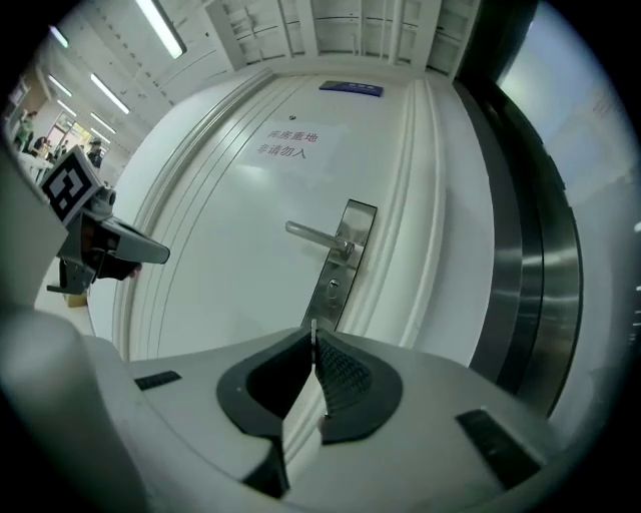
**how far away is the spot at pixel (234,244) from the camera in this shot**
approx. 0.360 meters

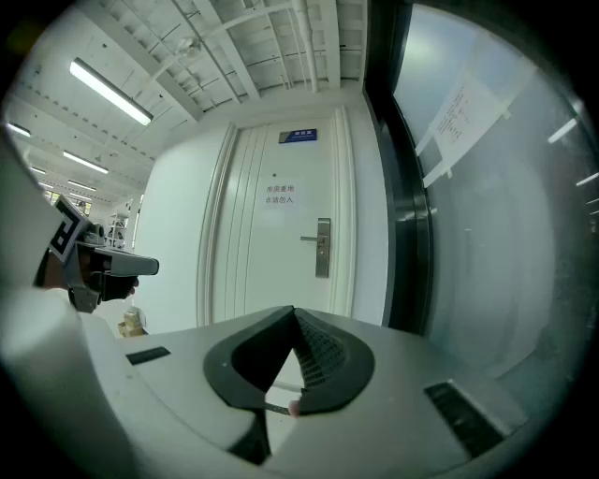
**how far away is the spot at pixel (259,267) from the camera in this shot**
approx. 0.844 meters

